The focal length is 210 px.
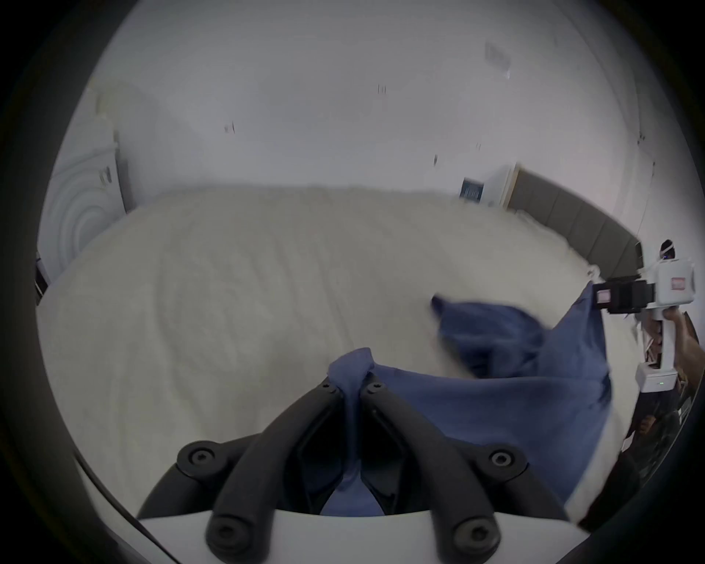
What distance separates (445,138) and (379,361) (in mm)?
1125

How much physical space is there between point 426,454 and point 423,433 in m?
0.011

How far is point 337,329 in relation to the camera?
0.743ft

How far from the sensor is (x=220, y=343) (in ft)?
0.610

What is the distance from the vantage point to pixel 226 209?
484 millimetres

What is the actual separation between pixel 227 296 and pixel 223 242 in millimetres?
157

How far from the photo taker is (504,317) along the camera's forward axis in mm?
229

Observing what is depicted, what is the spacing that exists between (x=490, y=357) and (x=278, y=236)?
38.8 centimetres

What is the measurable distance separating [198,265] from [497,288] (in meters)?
0.526

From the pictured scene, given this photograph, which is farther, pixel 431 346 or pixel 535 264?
pixel 535 264

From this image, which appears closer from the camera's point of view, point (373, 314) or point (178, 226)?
point (373, 314)

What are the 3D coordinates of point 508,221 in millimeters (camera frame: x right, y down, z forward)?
(730, -286, 774)

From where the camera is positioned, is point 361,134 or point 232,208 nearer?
point 232,208

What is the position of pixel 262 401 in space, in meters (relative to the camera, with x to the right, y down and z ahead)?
(-0.079, 0.104, 0.153)

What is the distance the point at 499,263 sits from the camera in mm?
420

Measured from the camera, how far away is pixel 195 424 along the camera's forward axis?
0.387ft

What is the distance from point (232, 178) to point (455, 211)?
0.954 metres

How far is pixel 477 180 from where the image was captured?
3.301 feet

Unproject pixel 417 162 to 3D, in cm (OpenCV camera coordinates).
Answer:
(31.9, -59.4, 89.4)

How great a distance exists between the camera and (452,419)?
0.448 ft

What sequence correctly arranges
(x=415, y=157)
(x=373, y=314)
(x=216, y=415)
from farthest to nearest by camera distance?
(x=415, y=157) > (x=373, y=314) > (x=216, y=415)

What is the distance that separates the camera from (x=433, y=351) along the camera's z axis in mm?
217

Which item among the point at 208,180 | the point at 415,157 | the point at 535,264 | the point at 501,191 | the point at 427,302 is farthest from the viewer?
the point at 501,191
